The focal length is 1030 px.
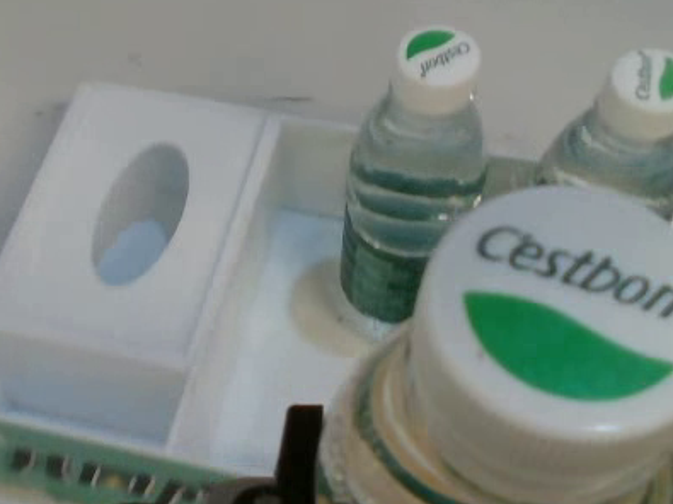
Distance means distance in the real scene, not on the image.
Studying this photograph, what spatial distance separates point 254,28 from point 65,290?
0.275 meters

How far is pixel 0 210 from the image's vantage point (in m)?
0.582

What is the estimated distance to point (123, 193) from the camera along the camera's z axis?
0.522 m

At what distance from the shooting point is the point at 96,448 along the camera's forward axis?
0.423 metres

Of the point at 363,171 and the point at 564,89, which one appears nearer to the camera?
the point at 363,171

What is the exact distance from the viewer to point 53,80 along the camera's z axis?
641 mm

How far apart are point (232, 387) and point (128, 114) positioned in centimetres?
14.9

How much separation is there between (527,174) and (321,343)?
134 mm

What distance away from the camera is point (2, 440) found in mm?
439

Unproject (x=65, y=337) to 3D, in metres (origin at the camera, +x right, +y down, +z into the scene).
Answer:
(-0.119, 0.038, 0.445)

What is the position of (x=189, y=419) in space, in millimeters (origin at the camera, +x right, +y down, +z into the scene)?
(-63, 73, 440)

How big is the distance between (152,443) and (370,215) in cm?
16.2

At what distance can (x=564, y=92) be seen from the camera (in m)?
0.642

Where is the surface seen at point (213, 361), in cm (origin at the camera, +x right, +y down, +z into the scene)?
(-5.6, 5.0, 46.8)

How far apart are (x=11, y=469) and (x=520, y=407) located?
1.318 feet

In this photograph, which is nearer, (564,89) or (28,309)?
(28,309)

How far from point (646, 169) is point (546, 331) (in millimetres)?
308

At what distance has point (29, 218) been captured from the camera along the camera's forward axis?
1.575ft

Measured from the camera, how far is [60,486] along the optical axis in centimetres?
47.2

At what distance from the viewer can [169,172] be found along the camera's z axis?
1.744 ft

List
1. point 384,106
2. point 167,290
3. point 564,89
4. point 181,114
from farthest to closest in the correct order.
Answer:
point 564,89
point 181,114
point 167,290
point 384,106

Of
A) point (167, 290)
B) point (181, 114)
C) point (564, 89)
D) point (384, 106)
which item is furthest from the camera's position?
point (564, 89)
